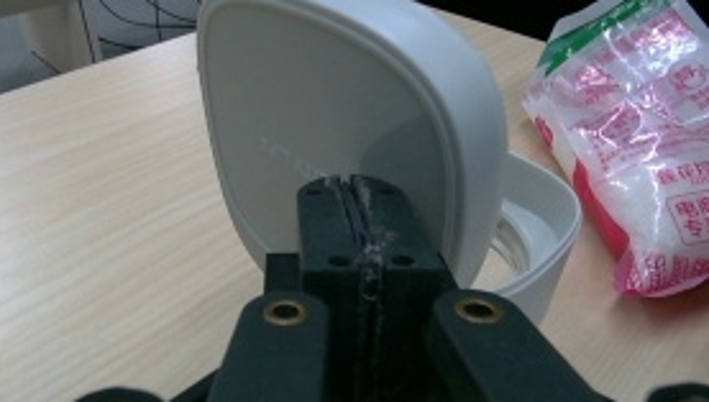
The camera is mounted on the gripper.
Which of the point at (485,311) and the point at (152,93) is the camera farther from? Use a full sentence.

In this photo, of the point at (485,311) and the point at (152,93), the more distant one is the point at (152,93).

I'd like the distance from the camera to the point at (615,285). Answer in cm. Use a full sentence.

The z-distance from the camera to the point at (615,285) is 27.6 cm.

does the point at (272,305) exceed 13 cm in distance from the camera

No

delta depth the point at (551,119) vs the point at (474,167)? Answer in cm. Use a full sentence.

The point at (551,119) is farther from the camera than the point at (474,167) by 25.6 cm.

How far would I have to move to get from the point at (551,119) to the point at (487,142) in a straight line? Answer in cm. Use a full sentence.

Measured point to point, the point at (551,119) and the point at (487,142) are 27.8 cm apart.

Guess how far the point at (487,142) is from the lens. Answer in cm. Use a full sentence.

In camera coordinates, the point at (487,142) has a depth of 10.2 cm.

